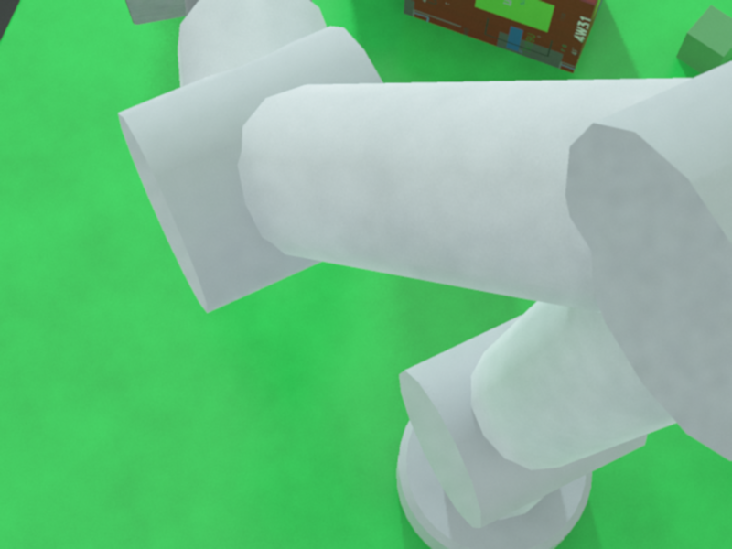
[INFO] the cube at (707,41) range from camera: 80.3 centimeters
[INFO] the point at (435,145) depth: 35.1 centimeters
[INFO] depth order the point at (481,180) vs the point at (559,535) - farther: the point at (559,535)
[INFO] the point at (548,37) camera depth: 79.9 centimeters
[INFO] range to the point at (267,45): 47.3 centimeters
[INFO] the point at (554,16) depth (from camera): 77.9 centimeters
